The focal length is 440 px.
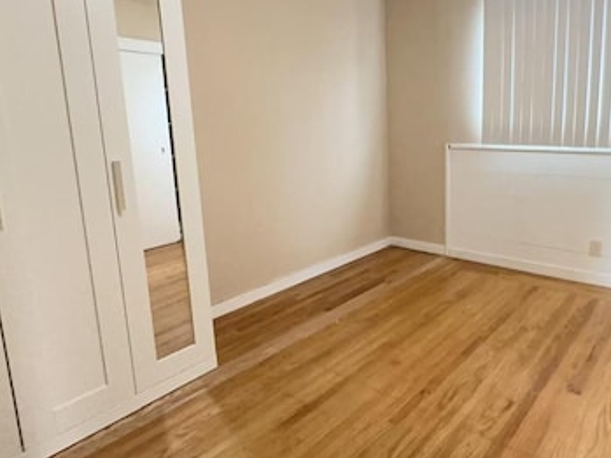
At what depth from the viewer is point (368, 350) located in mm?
2522

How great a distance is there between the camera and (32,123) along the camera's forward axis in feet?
6.18

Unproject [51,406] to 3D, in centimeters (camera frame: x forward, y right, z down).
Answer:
(207, -94, 68)

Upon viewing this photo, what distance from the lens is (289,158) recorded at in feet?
11.4

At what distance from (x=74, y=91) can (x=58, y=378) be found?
3.75 feet

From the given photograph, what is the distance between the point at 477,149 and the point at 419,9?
137 cm

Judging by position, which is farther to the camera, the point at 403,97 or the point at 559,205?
the point at 403,97

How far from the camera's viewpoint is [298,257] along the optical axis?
3.68 m

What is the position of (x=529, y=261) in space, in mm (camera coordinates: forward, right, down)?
(3331, 1866, 272)

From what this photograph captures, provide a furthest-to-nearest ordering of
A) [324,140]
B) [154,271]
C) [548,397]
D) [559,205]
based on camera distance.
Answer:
[324,140] → [559,205] → [154,271] → [548,397]

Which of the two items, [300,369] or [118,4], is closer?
[118,4]

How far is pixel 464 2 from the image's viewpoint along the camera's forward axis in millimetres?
3320

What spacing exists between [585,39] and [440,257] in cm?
217

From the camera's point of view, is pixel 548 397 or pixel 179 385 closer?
pixel 548 397

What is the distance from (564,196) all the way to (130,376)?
9.77 ft

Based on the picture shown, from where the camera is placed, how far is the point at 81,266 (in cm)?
208

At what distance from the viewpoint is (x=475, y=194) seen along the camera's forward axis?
359 centimetres

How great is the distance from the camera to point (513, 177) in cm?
331

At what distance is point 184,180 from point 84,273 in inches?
22.6

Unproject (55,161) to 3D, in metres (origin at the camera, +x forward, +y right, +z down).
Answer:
(1.95, -0.92, -0.28)

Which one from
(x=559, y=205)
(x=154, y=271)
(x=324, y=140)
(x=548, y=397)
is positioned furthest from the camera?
(x=324, y=140)

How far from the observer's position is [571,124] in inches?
114

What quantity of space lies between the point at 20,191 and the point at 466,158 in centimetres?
299
